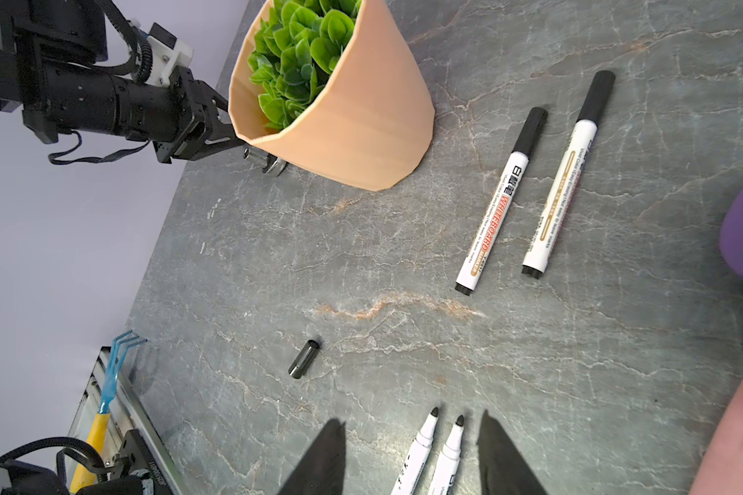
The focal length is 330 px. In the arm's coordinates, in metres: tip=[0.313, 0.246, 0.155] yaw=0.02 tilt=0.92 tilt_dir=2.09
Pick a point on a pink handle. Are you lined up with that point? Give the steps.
Pink handle: at (734, 493)
Spot straight below the gripper: (526, 394)
Offset right in the picture: about 0.087 m
Offset up in the picture: about -0.031 m
Picture right, in the arm's axes = (cos(yaw), sin(yaw)) = (cos(0.02), sin(0.02)) = (1.000, 0.020)
Picture up, in the arm's axes = (-sin(yaw), cos(yaw)) = (-0.020, 1.000)
Move = offset right * picture right + offset up * picture up = 0.087 * (1.000, 0.020) + (-0.031) * (-0.020, 1.000) = (0.088, -0.029) m
Target = tip + move = (0.313, 0.246) + (0.088, -0.029) = (0.401, 0.217) m
Distance to move = sqrt(0.088^2 + (-0.029)^2) = 0.093 m
Lined up (within 0.02 m)? 0.093 >= 0.02, so no
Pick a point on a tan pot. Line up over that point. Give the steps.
Tan pot: at (358, 137)
Spot straight below the gripper: (526, 394)
Offset right in the picture: about -0.073 m
Offset up in the picture: about 0.155 m
Picture right, in the arm's axes = (cos(yaw), sin(yaw)) = (cos(0.02), sin(0.02)) = (1.000, 0.020)
Picture up, in the arm's axes = (-sin(yaw), cos(yaw)) = (-0.020, 1.000)
Move = offset right * picture right + offset up * picture up = -0.073 * (1.000, 0.020) + 0.155 * (-0.020, 1.000) = (-0.076, 0.154) m
Target = tip + move = (0.313, 0.246) + (-0.076, 0.154) = (0.237, 0.400) m
Distance to move = sqrt((-0.076)^2 + 0.154^2) = 0.172 m
Lined up to begin with (within 0.02 m)? 0.172 >= 0.02, so no
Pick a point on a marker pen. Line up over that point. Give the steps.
Marker pen: at (598, 93)
Spot straight below the gripper: (526, 394)
Offset right in the picture: about 0.070 m
Offset up in the picture: about 0.177 m
Picture right, in the arm's axes = (cos(yaw), sin(yaw)) = (cos(0.02), sin(0.02)) = (1.000, 0.020)
Picture up, in the arm's axes = (-sin(yaw), cos(yaw)) = (-0.020, 1.000)
Move = offset right * picture right + offset up * picture up = 0.070 * (1.000, 0.020) + 0.177 * (-0.020, 1.000) = (0.066, 0.178) m
Target = tip + move = (0.313, 0.246) + (0.066, 0.178) = (0.379, 0.424) m
Distance to move = sqrt(0.066^2 + 0.178^2) = 0.190 m
Lined up to begin with (within 0.02 m)? 0.190 >= 0.02, so no
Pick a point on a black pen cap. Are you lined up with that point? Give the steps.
Black pen cap: at (533, 123)
Spot straight below the gripper: (526, 394)
Offset right in the picture: about 0.027 m
Offset up in the picture: about 0.172 m
Picture right, in the arm's axes = (cos(yaw), sin(yaw)) = (cos(0.02), sin(0.02)) = (1.000, 0.020)
Picture up, in the arm's axes = (-sin(yaw), cos(yaw)) = (-0.020, 1.000)
Move = offset right * picture right + offset up * picture up = 0.027 * (1.000, 0.020) + 0.172 * (-0.020, 1.000) = (0.024, 0.173) m
Target = tip + move = (0.313, 0.246) + (0.024, 0.173) = (0.337, 0.419) m
Distance to move = sqrt(0.024^2 + 0.173^2) = 0.175 m
Lined up (within 0.02 m)? 0.175 >= 0.02, so no
